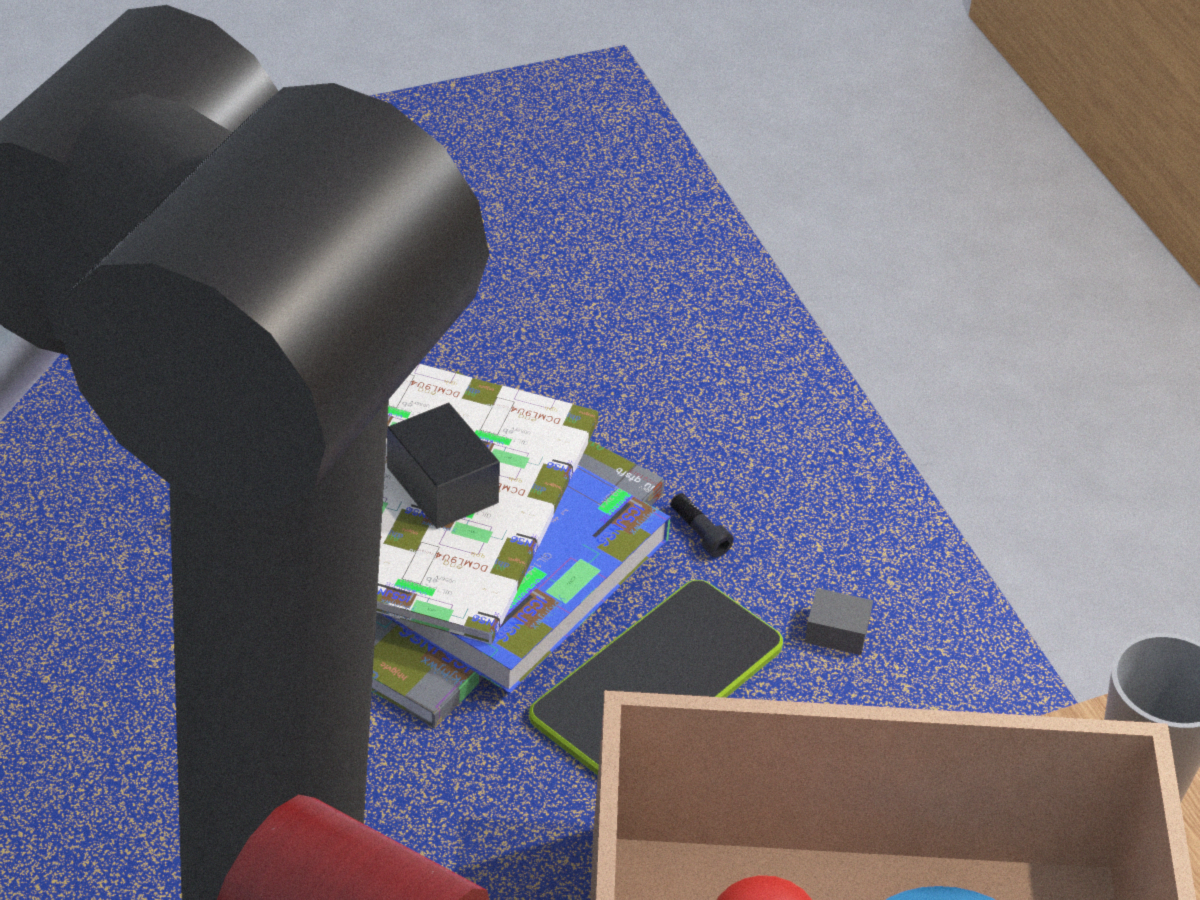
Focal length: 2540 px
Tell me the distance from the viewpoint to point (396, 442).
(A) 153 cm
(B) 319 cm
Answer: A
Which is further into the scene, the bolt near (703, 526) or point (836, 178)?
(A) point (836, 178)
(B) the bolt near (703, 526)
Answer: A
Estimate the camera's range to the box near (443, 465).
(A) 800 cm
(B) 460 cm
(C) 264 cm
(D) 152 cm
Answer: D
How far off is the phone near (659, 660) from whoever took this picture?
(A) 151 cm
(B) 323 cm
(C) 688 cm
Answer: A
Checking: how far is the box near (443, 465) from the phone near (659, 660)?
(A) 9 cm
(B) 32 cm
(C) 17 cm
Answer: C
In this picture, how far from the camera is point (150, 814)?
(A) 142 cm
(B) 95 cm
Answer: A
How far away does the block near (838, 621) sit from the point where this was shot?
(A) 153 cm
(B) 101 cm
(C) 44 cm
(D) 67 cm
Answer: A
